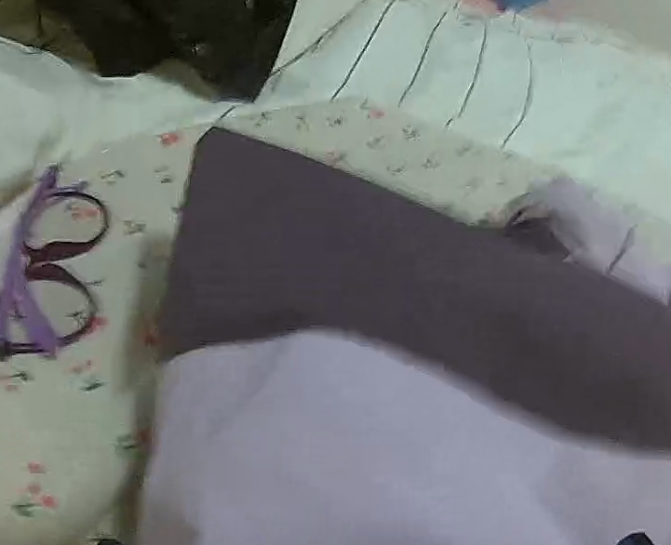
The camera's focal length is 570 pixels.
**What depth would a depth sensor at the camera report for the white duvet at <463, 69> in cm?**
It's about 47.3 cm away.

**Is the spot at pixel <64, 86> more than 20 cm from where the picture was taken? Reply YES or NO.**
YES

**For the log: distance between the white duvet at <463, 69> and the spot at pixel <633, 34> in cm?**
42.4 cm or so.

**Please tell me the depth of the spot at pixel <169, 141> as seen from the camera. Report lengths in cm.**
It's 31.9 cm away.

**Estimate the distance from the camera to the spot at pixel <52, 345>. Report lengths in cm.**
Approximately 19.4 cm.

